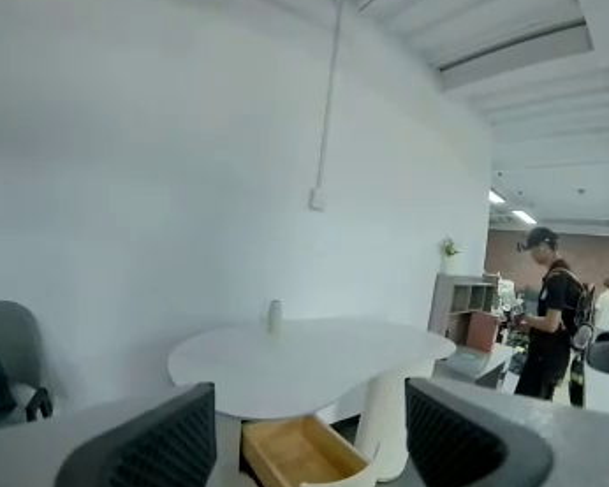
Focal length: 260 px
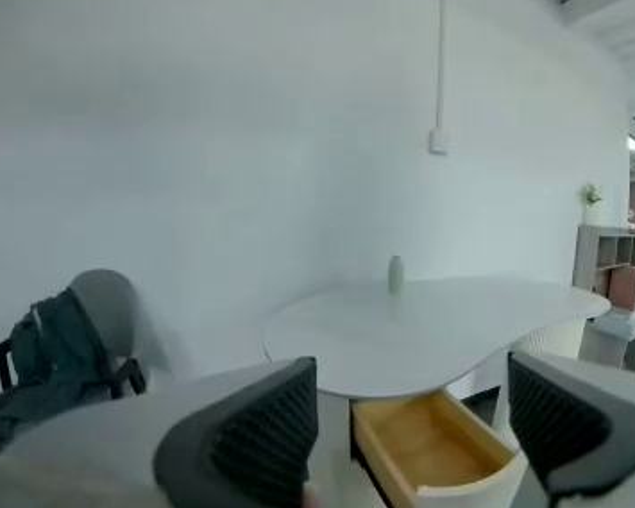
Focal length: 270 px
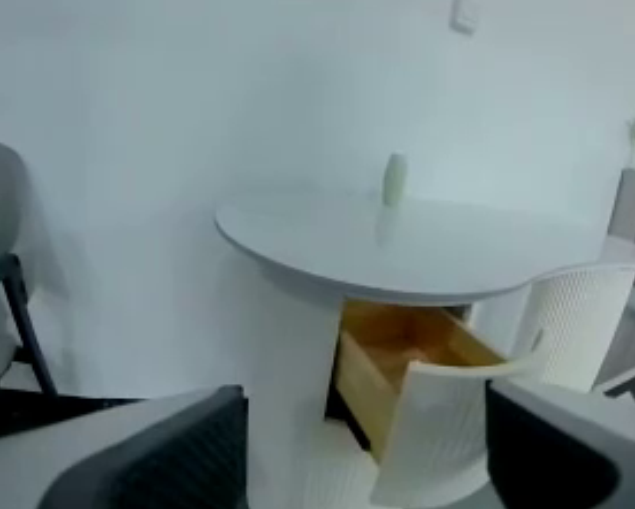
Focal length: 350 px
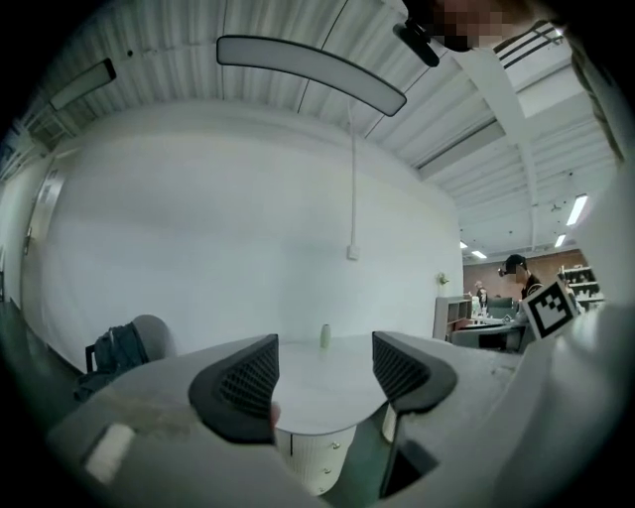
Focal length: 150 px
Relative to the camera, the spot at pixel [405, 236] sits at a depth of 124.3 cm.
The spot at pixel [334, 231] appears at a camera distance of 97.8 cm.
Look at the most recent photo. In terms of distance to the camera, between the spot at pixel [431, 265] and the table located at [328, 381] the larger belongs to the spot at pixel [431, 265].
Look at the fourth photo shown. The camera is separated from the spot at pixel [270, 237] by 82.4 cm.
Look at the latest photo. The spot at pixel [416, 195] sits 144.0 cm from the camera.
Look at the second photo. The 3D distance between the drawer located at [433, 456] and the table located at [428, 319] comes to 32.9 cm.
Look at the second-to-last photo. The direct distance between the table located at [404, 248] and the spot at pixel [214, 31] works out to 65.5 cm.
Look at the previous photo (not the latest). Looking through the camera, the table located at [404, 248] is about 48.1 cm away.
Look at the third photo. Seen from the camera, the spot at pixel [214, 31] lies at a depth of 69.5 cm.
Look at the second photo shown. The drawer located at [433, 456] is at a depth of 48.0 cm.
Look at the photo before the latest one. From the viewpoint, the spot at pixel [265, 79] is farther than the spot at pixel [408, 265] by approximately 35.9 cm.
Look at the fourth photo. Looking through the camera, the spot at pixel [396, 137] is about 122.2 cm away.
